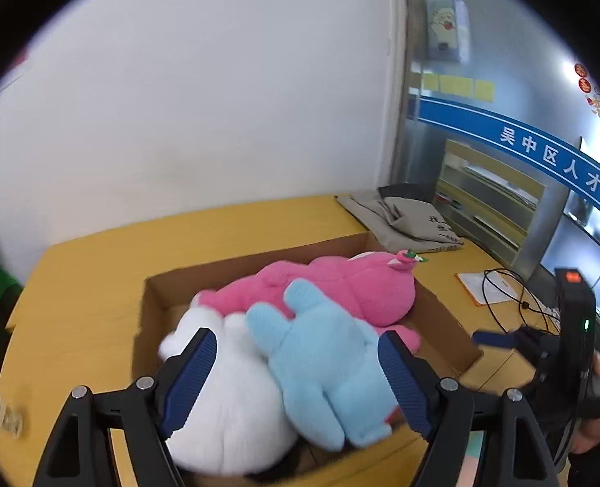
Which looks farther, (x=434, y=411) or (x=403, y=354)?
(x=403, y=354)

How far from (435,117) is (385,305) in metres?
0.73

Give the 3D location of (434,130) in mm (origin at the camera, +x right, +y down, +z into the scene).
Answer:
(470, -405, 734)

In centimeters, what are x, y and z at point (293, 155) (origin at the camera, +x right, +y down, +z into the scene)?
(-2.0, -28.1, 77.4)

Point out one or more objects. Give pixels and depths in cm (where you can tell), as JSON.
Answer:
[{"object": "paper cup", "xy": [0, 409]}, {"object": "grey cloth bag", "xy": [406, 221], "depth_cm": 64.5}, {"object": "shallow cardboard box", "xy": [451, 328], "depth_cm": 32.7}, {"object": "light blue plush", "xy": [324, 360], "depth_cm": 21.1}, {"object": "pink plush", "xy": [336, 287], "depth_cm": 34.5}, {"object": "white plush", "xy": [229, 405], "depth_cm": 17.5}]

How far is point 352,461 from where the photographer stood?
0.704 feet

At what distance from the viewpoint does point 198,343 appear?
0.09 meters

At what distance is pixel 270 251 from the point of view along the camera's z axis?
1.407ft

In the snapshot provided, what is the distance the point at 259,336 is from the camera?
22.9 centimetres

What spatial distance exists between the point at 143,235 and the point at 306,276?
1.660ft

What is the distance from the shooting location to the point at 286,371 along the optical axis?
205 mm

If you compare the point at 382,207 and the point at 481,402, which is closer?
the point at 481,402

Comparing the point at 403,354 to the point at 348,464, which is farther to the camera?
the point at 348,464

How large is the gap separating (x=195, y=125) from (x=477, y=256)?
0.89 metres

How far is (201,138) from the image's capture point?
2.054 feet

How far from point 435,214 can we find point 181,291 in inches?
28.64

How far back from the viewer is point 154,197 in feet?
2.15

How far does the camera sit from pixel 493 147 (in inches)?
21.57
